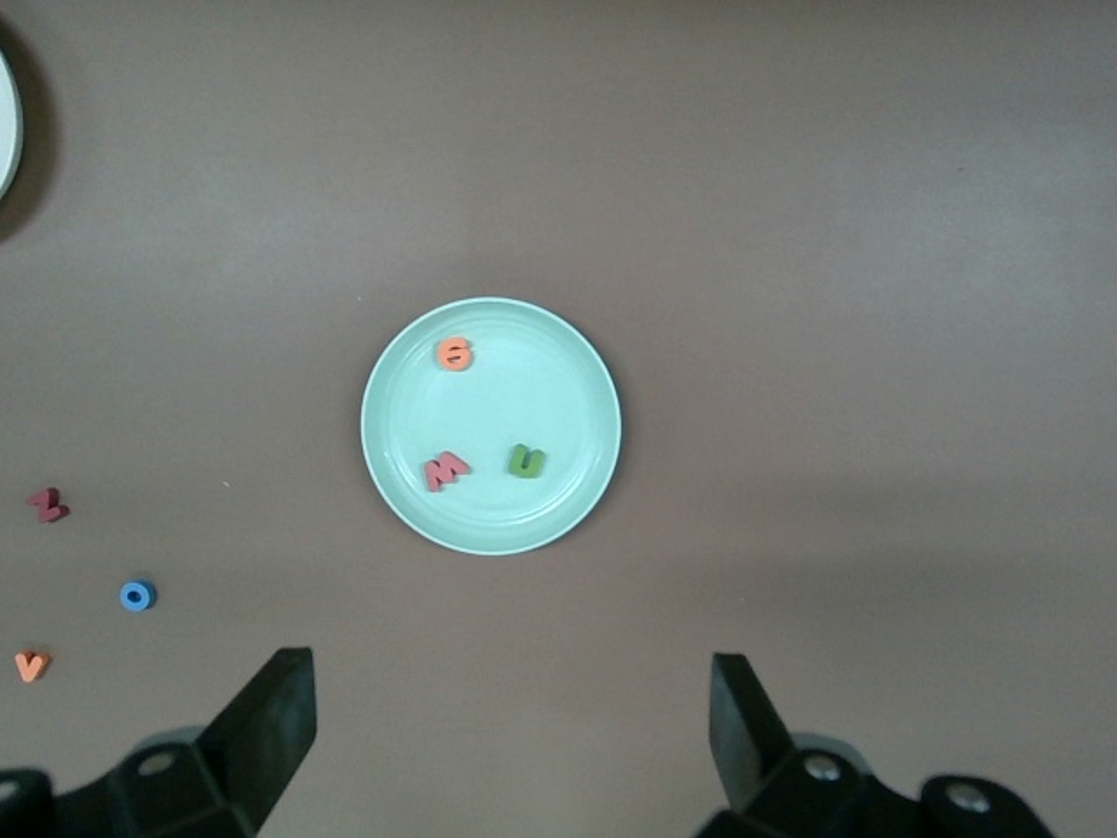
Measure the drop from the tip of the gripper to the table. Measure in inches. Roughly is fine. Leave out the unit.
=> 15
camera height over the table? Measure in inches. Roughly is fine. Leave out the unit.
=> 21
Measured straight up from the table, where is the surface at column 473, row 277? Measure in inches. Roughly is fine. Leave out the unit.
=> 0
